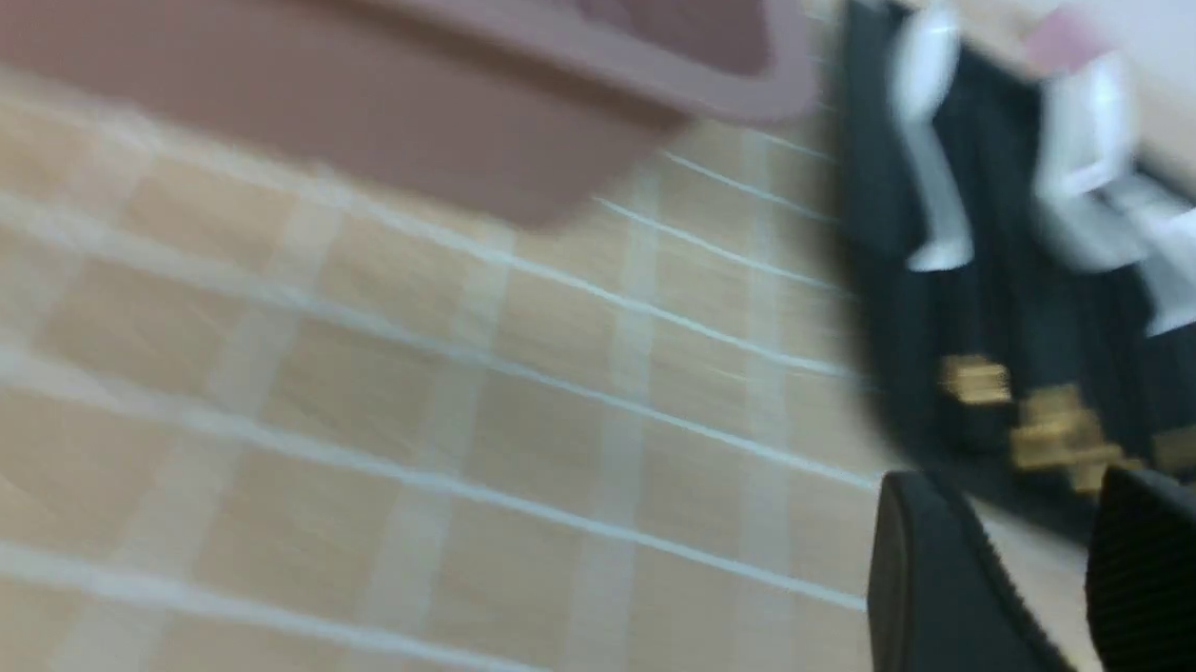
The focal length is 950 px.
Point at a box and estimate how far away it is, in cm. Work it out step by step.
Position in the image: (453, 114)
Edge pixels: (24, 68), (817, 68)
Size in pixels = 817 − 24 = 793 px
Physical size ≈ 20.1 cm
Depth = focal length × physical size ÷ size in pixels = 950 × 20.1 ÷ 793 = 24.1 cm
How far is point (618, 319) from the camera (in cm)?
30.0
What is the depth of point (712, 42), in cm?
28.4
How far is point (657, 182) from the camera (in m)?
0.351
